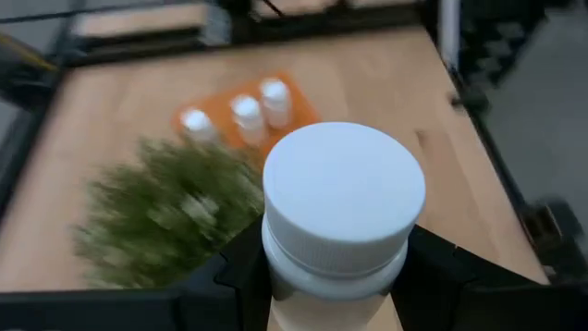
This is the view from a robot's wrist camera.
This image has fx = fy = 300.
- Quick one: the spot at (361, 91) or the spot at (428, 180), which is farther out from the camera?
- The spot at (361, 91).
- Distance of the spot at (76, 207) from the lens, in centimeters? Round it.
- Around 44 cm.
- The spot at (459, 228) vs the spot at (44, 66): is the first one nearer the camera?
- Yes.
- Depth-wise, which is further back, the spot at (184, 160) or the spot at (458, 154)?
- The spot at (458, 154).
- Please determine how far apart the spot at (459, 228) and the spot at (184, 160) are. I need it in centimeters. Round it.
- Around 34 cm.
